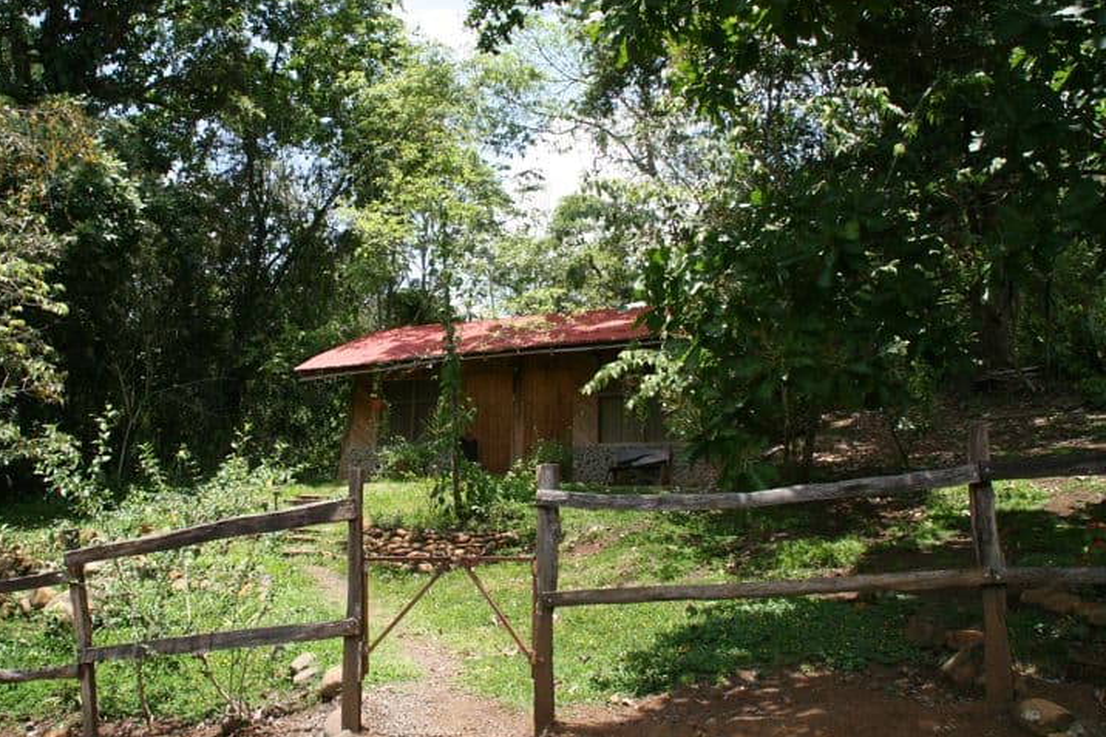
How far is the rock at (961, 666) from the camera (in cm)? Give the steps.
Edges: (964, 646), (964, 689)
Real span ≈ 25.9 cm
Span in the image = 689 − 646 = 43 px
Focal length ≈ 900 px
Distance = focal length × real span / span in the image = 900 × 25.9 / 43 = 542.1 cm
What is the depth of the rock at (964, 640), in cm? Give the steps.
Edges: (944, 641), (984, 637)
Real span ≈ 25.5 cm
Span in the image = √((984 − 944)² + (641 − 637)²) = 40 px
Distance = focal length × real span / span in the image = 900 × 25.5 / 40 = 573.8 cm
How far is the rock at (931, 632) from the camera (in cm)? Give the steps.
Edges: (903, 631), (952, 633)
Real span ≈ 34.2 cm
Span in the image = √((952 − 903)² + (633 − 631)²) = 49 px
Distance = focal length × real span / span in the image = 900 × 34.2 / 49 = 628.2 cm
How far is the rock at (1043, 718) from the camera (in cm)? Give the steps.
Edges: (1017, 704), (1070, 725)
Real span ≈ 29.8 cm
Span in the image = √((1070 − 1017)² + (725 − 704)²) = 57 px
Distance = focal length × real span / span in the image = 900 × 29.8 / 57 = 470.5 cm
